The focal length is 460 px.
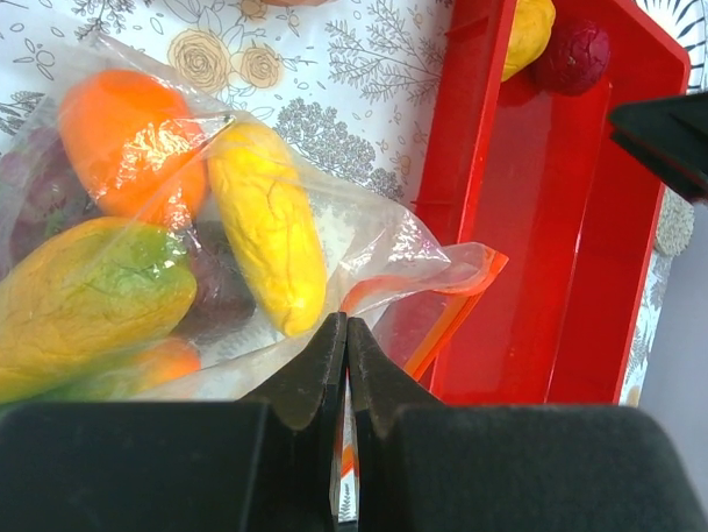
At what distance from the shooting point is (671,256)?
0.696 meters

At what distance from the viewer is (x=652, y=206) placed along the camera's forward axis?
0.480 metres

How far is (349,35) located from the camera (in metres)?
0.346

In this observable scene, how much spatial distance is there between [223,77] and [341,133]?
3.75 inches

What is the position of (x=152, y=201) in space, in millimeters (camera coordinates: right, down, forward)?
(-96, -30, 216)

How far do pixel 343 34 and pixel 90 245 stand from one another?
0.805ft

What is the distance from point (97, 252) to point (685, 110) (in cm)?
34.6

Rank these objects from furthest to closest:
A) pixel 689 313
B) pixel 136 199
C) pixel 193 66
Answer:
pixel 689 313 → pixel 193 66 → pixel 136 199

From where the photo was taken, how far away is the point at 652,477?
0.029 meters

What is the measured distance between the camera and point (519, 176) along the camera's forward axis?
46.7cm

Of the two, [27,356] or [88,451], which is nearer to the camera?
[88,451]

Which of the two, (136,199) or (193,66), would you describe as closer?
(136,199)

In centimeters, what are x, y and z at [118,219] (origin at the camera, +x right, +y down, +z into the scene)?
(-11.0, -2.2, 21.1)

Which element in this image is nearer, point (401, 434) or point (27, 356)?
point (401, 434)

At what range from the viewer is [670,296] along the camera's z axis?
725 mm

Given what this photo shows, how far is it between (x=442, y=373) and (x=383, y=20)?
0.915 ft

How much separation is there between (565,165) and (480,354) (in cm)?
23.0

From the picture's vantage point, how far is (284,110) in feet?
1.070

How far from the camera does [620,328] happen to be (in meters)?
0.493

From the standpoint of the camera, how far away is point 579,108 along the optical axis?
50.7 cm

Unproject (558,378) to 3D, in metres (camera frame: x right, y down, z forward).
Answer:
(0.242, 0.133, 0.535)

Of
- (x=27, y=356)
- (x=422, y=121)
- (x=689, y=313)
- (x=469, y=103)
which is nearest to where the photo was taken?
(x=27, y=356)

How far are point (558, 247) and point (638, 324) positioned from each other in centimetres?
26.3
